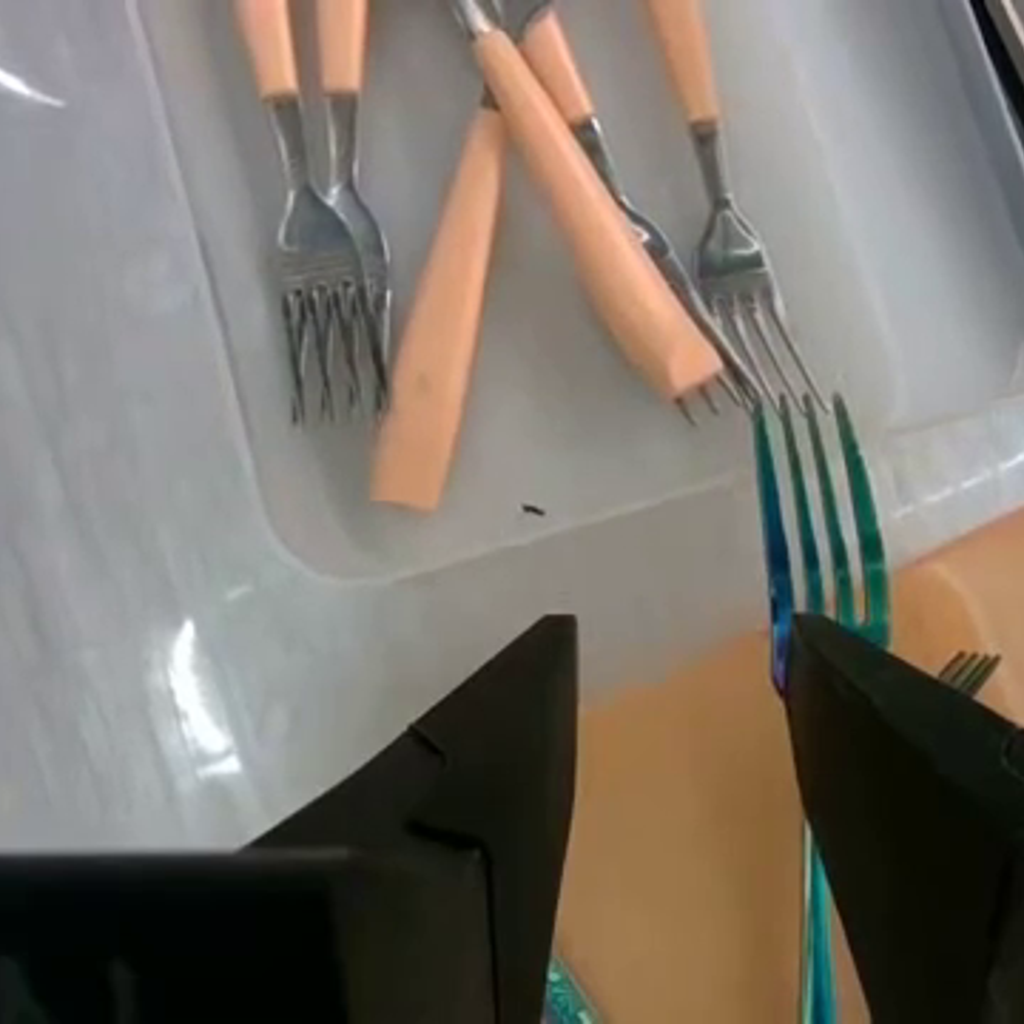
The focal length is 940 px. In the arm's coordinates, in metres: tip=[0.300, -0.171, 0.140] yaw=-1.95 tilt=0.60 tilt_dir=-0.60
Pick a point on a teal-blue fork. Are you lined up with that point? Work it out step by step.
Teal-blue fork: at (812, 573)
Spot straight below the gripper: (576, 698)
Error right in the picture ≈ 0.040 m
Error up in the picture ≈ 0.024 m
Picture right, in the arm's axes = (cos(yaw), sin(yaw)) = (cos(-1.95), sin(-1.95)) = (-0.370, -0.929)
Picture up, in the arm's axes = (-sin(yaw), cos(yaw)) = (0.929, -0.370)
Move = error right × picture right + error up × picture up = 0.040 × (-0.370, -0.929) + 0.024 × (0.929, -0.370) = (0.007, -0.046) m
Goal = tip + move = (0.300, -0.171) + (0.007, -0.046) = (0.307, -0.217) m
Distance to move = √(0.007² + (-0.046)²) = 0.047 m
Lined up (within 0.02 m)? 0.047 ≥ 0.02, so no
